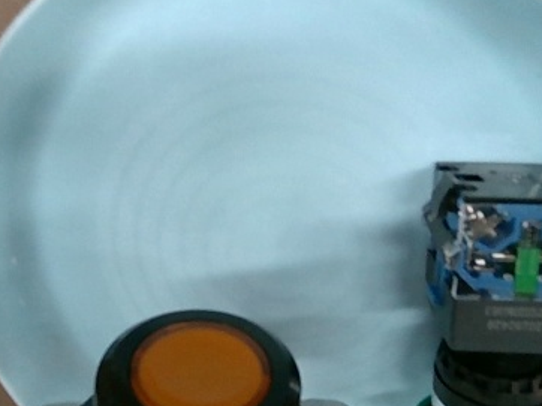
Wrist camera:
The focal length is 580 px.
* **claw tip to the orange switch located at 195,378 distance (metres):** 0.06
